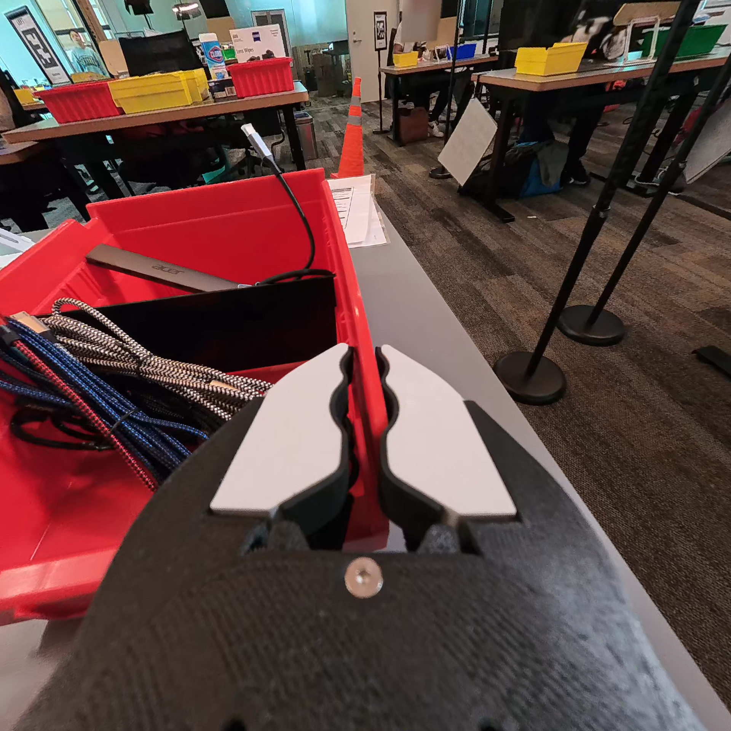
Which one is deeper in the image, the surface at (96, 473) or the surface at (211, 241)?

The surface at (211, 241).

For the surface at (687, 523) and the surface at (227, 56), whose distance to the camera is larger?

The surface at (227, 56).

Let me know the depth of the surface at (454, 284). In centimetres, please.

Roughly 158.4 cm.

How far off is the surface at (401, 168) from whoever took this picture, in centimetres?

Roughly 306.7 cm.

What's the range from the camera to the surface at (202, 403), in centimetres?

Roughly 16.7 cm.

For the log: distance between the surface at (687, 523) and the surface at (202, 403), in centimetres?

Roughly 115.8 cm.

